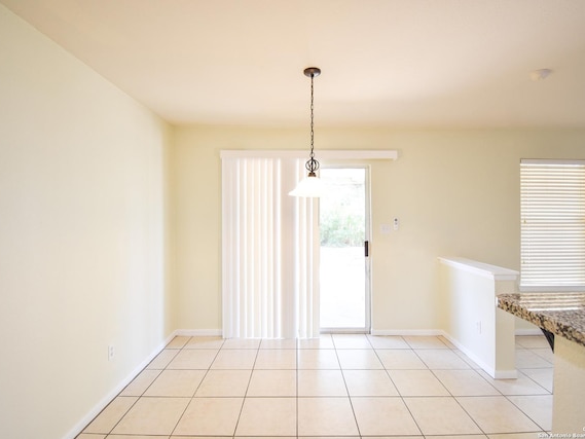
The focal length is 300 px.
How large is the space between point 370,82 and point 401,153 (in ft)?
4.83

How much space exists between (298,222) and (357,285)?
1080 mm

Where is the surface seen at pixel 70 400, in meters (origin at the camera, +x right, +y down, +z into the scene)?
(-1.42, 1.16, 1.98)

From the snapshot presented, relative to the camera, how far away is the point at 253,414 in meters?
2.20

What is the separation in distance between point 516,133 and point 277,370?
3.86 meters

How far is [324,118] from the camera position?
3.29 meters

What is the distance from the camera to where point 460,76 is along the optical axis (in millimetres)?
2285

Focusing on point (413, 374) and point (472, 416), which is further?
point (413, 374)

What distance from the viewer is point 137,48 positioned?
76.4 inches

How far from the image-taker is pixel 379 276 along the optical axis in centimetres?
367

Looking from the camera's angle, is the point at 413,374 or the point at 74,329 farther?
the point at 413,374

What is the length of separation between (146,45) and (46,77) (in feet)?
1.95

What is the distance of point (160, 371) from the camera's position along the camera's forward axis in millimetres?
2846

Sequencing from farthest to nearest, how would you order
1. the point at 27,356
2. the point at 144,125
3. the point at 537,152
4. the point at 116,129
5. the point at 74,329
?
the point at 537,152, the point at 144,125, the point at 116,129, the point at 74,329, the point at 27,356

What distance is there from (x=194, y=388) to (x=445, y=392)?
2.07 meters

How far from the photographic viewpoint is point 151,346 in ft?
10.1

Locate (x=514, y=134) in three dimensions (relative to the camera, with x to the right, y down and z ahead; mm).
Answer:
(2696, -1036, 3651)

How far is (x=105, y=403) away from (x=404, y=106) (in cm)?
356

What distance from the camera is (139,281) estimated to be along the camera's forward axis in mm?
2839

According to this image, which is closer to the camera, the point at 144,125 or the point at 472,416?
the point at 472,416

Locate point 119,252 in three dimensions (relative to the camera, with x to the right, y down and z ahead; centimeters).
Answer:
(-143, 27, 254)

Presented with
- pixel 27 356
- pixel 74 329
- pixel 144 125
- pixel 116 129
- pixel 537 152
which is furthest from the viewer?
pixel 537 152

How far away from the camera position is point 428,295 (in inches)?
144
